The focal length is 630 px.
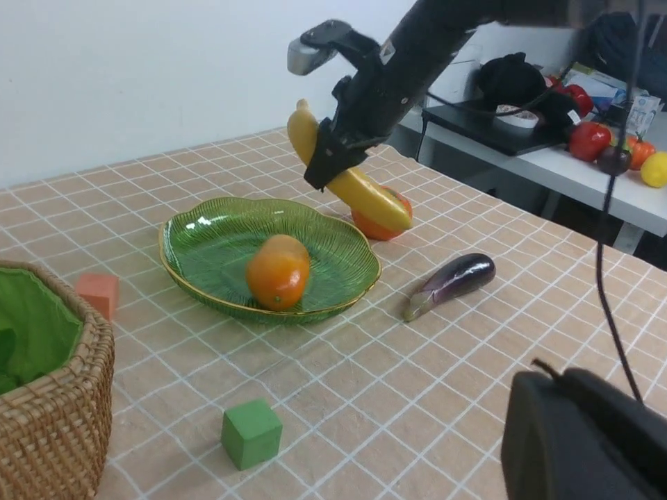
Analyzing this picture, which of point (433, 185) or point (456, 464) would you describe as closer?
point (456, 464)

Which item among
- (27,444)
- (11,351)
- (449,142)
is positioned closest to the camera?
(27,444)

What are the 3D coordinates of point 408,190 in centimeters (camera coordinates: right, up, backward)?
(12.9, 10.3, -109.7)

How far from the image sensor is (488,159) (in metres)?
1.40

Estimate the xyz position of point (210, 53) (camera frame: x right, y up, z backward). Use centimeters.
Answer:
(-19.6, 31.2, -99.5)

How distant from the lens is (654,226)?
1.19m

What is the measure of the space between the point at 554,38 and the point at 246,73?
1.17 metres

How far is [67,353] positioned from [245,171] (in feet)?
2.08

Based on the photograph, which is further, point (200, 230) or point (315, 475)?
point (200, 230)

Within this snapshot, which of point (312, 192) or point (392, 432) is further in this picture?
point (312, 192)

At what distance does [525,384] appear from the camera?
4.32 inches

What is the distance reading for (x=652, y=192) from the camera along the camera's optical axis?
1294 mm

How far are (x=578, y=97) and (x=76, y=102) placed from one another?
4.177 feet

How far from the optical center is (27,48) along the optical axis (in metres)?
0.76

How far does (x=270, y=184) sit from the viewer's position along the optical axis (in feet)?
3.30

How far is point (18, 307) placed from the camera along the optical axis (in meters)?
0.46

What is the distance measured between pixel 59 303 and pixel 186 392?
0.17 meters

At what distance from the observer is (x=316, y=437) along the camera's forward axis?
0.55 m

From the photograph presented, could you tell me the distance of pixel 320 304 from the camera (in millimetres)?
715

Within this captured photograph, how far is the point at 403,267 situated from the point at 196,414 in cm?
39.1

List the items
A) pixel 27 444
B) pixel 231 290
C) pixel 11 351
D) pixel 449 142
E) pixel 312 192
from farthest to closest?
pixel 449 142 > pixel 312 192 > pixel 231 290 > pixel 11 351 > pixel 27 444

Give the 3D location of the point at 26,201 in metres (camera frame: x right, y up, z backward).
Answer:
(-0.401, 0.064, -0.809)

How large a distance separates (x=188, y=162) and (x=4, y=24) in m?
0.35
